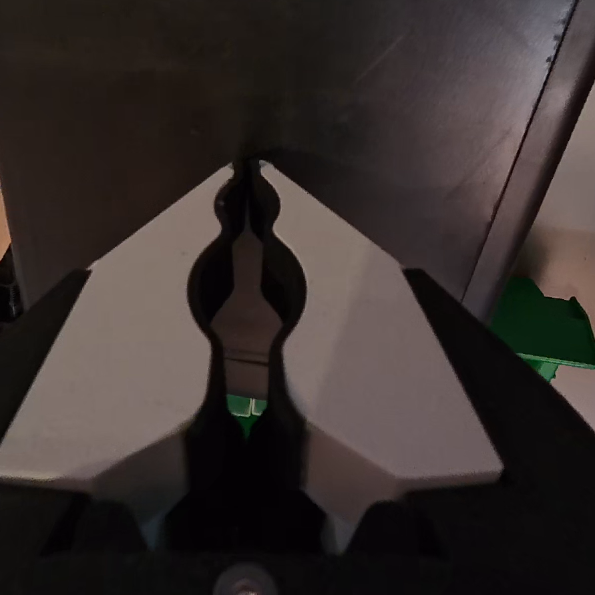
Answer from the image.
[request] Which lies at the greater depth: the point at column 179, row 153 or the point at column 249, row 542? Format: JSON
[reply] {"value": "point at column 249, row 542"}
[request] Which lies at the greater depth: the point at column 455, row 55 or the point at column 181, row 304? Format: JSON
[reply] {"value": "point at column 455, row 55"}
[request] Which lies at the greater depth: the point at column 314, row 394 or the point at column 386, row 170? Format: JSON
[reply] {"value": "point at column 386, row 170"}
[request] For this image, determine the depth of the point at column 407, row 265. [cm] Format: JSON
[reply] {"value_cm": 16.6}
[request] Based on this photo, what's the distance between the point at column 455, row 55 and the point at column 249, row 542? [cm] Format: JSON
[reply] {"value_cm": 20.0}
